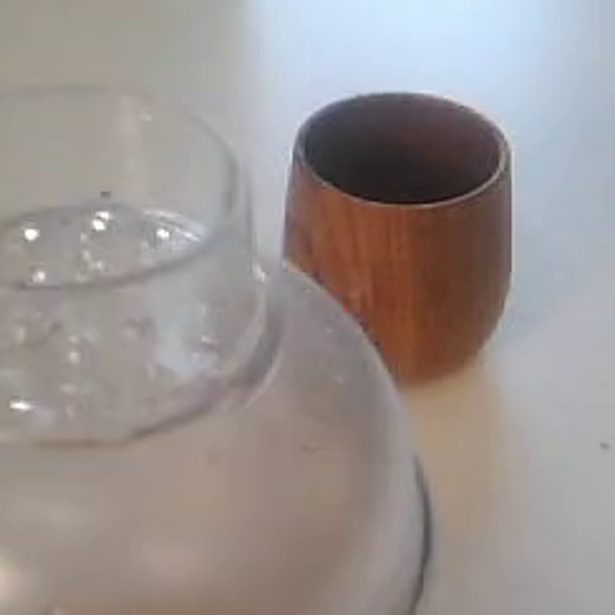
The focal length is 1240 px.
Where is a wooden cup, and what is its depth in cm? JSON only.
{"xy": [399, 223], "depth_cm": 36.4}
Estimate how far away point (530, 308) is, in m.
0.46
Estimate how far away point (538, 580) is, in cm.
36.8
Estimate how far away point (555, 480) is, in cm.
39.7
